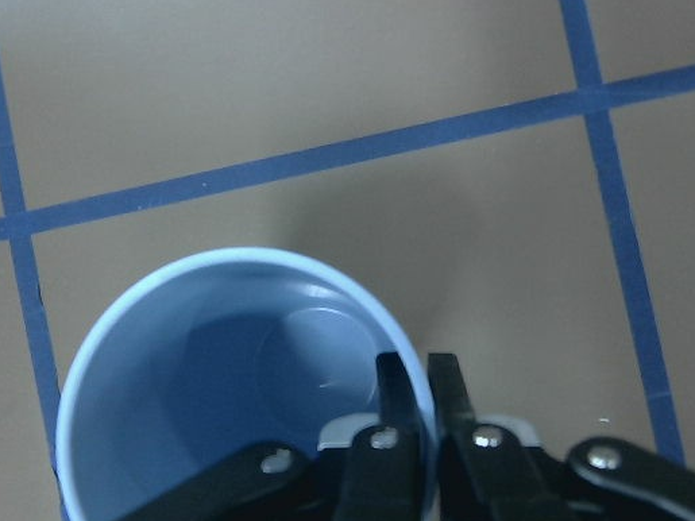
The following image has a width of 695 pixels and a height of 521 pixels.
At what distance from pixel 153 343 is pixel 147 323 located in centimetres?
1.1

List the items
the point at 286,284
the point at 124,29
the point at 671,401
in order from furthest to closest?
the point at 124,29 > the point at 671,401 > the point at 286,284

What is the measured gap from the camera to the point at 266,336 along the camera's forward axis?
23.7cm

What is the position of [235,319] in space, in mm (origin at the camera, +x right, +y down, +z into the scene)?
(-38, 20, 216)

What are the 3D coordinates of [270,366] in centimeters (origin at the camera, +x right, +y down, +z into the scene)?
(-2.9, 4.0, 24.1)

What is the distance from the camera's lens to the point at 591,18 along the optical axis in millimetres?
240

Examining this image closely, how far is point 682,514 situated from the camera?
0.304 feet

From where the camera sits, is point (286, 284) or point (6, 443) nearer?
point (286, 284)

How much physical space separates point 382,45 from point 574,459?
0.617 feet

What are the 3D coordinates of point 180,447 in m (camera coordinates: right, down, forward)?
(-0.052, 0.058, 0.200)

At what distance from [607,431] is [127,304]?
7.33 inches

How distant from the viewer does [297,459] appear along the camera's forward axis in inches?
4.28

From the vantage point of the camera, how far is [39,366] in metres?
0.271

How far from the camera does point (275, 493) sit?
10.5 centimetres

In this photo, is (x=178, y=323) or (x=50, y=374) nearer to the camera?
(x=178, y=323)

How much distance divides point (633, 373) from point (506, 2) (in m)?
0.154

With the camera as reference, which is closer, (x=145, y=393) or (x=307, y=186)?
(x=145, y=393)

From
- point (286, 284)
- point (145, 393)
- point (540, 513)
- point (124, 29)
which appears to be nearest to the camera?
point (540, 513)

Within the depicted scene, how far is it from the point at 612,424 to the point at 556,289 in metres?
0.057

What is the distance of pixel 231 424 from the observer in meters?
0.226

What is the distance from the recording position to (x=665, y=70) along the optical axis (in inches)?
9.34

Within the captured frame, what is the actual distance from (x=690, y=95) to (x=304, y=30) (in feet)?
0.503

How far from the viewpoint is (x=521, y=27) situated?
0.798ft
